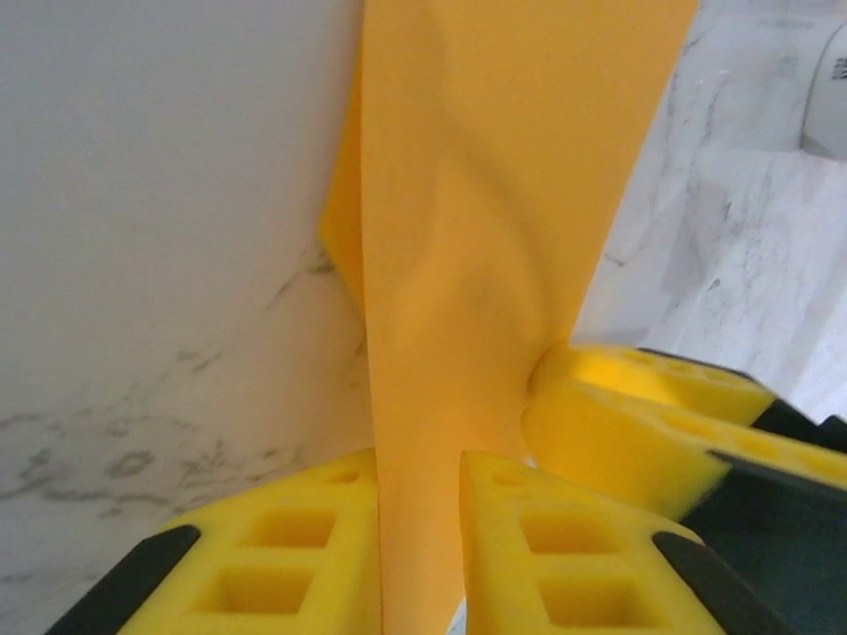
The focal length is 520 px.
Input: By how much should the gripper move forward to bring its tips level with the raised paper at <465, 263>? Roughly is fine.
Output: approx. 3 centimetres
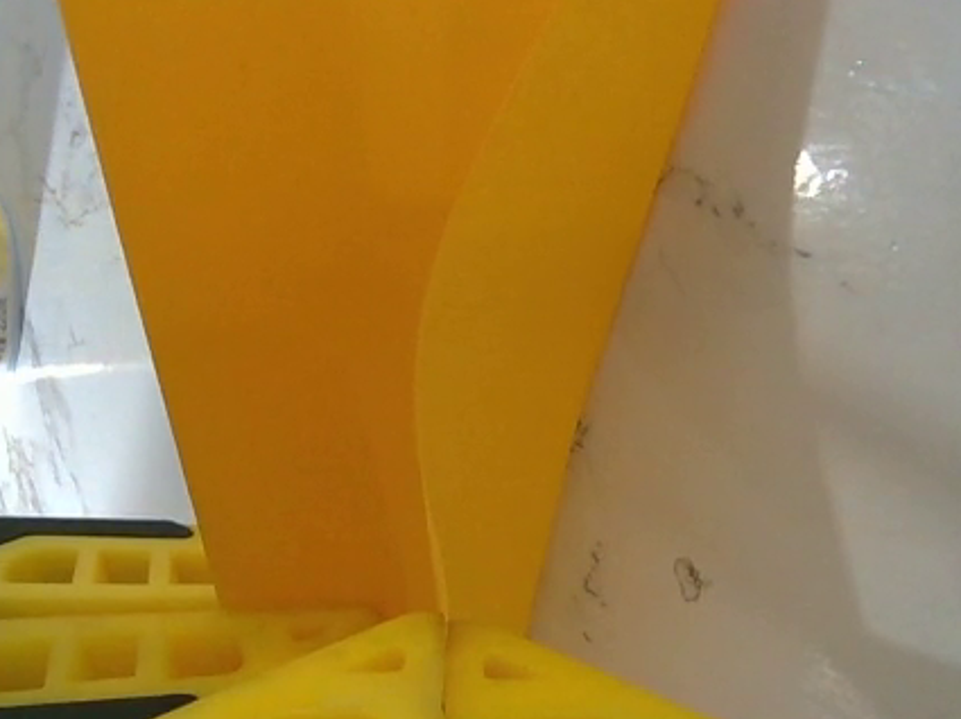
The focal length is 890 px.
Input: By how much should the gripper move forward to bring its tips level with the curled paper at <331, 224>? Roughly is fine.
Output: approx. 4 centimetres
